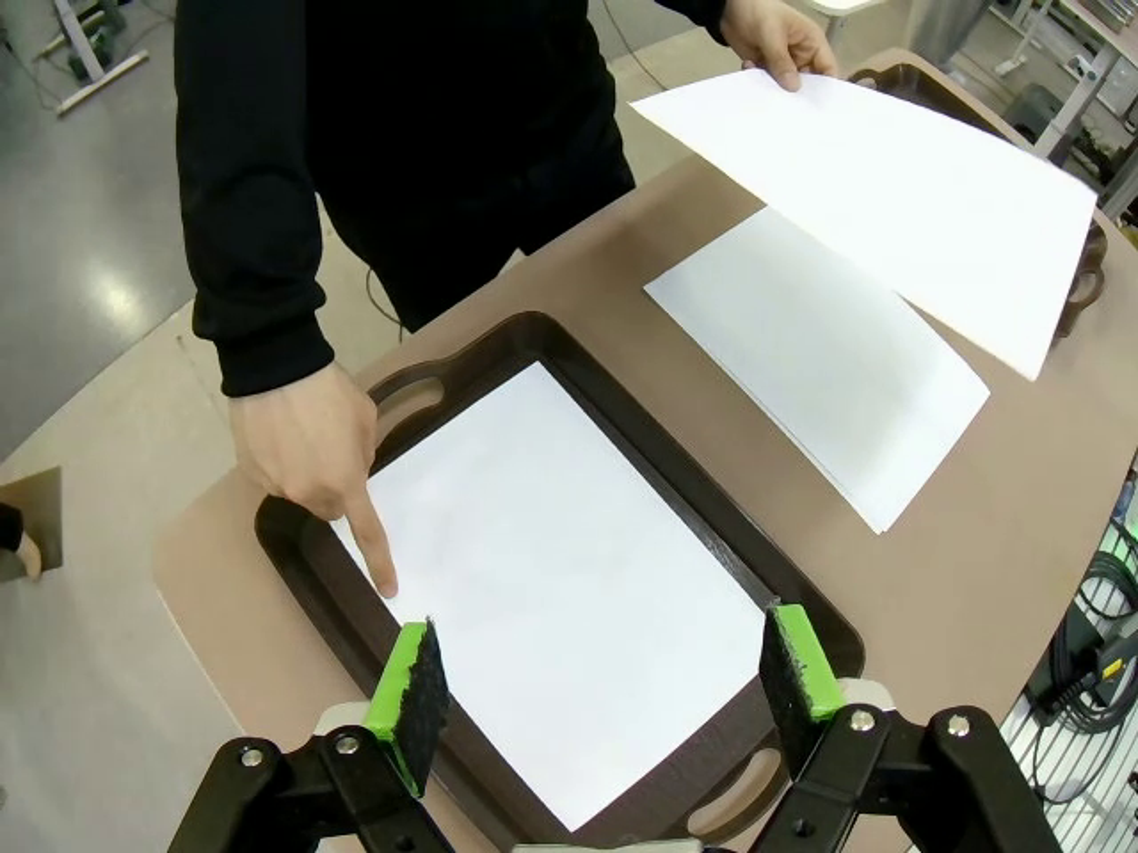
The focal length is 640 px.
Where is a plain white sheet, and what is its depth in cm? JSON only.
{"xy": [571, 594], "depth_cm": 45.6}
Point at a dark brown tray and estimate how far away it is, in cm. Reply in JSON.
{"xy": [306, 551], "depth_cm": 45.2}
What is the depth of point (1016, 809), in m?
0.07
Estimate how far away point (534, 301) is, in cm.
54.5
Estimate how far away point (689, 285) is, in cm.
56.4
